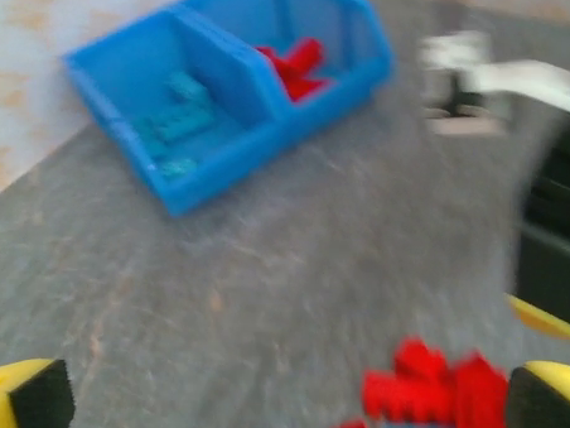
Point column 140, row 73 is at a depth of 24.7 inches.
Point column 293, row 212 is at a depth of 20.0 inches.
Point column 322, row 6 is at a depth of 23.6 inches.
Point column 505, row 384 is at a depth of 13.2 inches.
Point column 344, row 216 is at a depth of 19.5 inches.
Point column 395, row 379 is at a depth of 14.0 inches.
